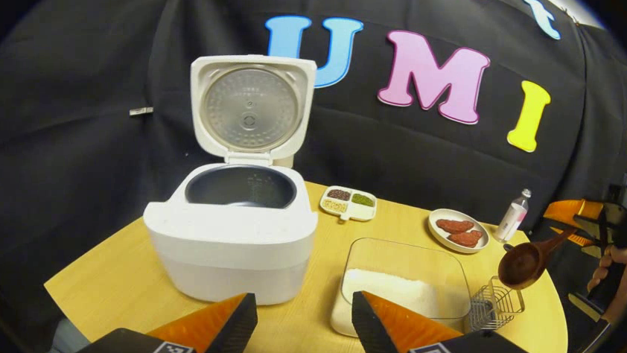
**Question:** From the camera, how far is the spot at pixel (x=255, y=256)? (Unit: centimetres) Format: JSON
**Answer:** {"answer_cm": 24.7}

**Question:** Is the spot at pixel (x=284, y=36) nearer to the camera than the spot at pixel (x=377, y=277), or the other way round? Format: JSON
**Answer:** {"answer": "spot at pixel (x=377, y=277)"}

**Question:** Say whether the spot at pixel (x=345, y=102) sits closer to the lens than the spot at pixel (x=125, y=238) does. Format: JSON
**Answer:** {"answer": false}

**Question:** Which one is more distant from the lens: the spot at pixel (x=301, y=307) or the spot at pixel (x=263, y=261)? Format: JSON
**Answer:** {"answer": "spot at pixel (x=301, y=307)"}

**Question:** What's the 3D distance the spot at pixel (x=125, y=238) to the spot at pixel (x=255, y=256)? (Unit: centimetres) Format: JSON
**Answer:** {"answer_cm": 39.8}

